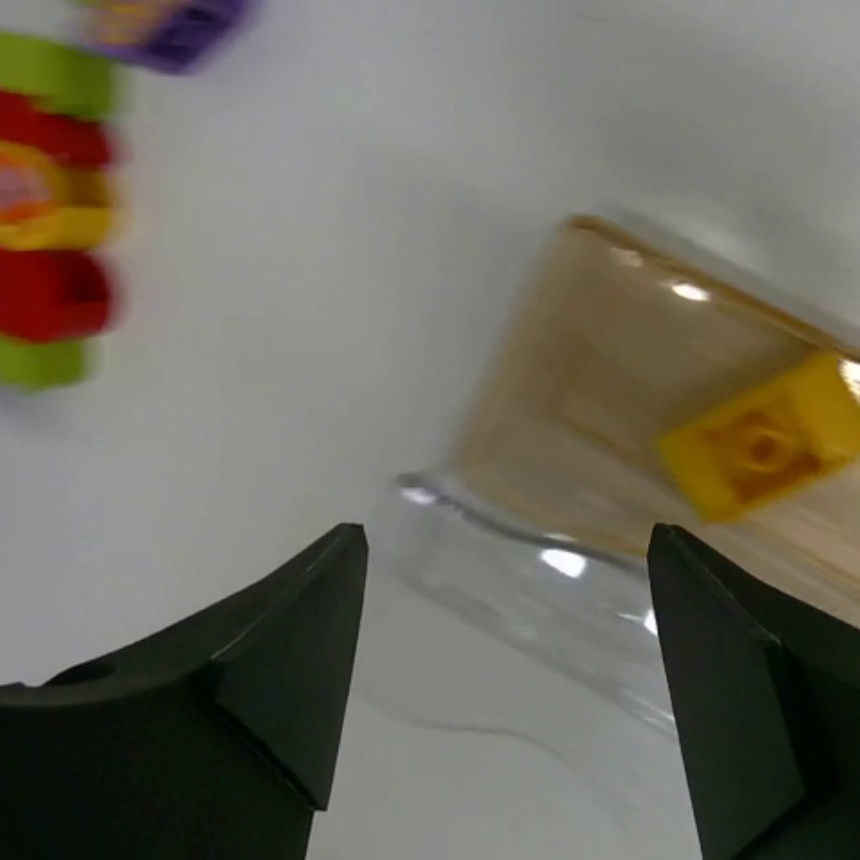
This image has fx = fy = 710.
Input: Would the horizontal pixel coordinate of the centre be larger than that of the yellow lego at (796, 429)?
Output: No.
Input: To widen the gap between the lime green lego at (70, 81) and the yellow lego at (796, 429) by moving only the yellow lego at (796, 429), should it be shoved right or left in the image?
Output: Right.
